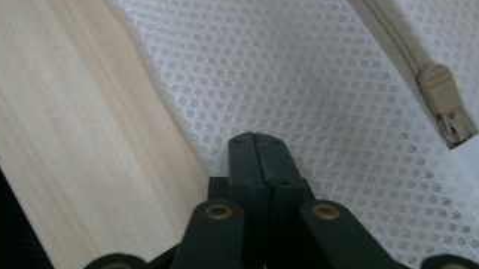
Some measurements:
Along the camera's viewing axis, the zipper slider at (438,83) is 11cm out.
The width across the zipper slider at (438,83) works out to 1cm.
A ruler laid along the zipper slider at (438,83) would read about 3cm.
